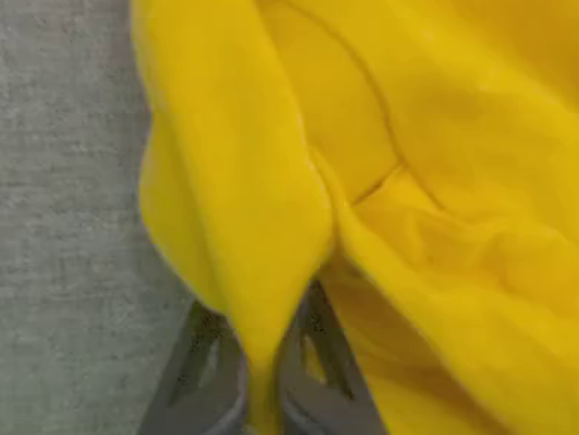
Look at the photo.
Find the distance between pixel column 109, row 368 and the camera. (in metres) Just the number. 0.104
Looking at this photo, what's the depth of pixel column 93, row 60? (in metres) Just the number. 0.119
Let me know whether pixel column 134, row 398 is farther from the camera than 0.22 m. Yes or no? no
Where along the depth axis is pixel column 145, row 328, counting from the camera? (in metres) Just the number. 0.107
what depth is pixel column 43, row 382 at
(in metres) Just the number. 0.101
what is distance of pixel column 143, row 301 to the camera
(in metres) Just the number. 0.108
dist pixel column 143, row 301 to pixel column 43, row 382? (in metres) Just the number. 0.018
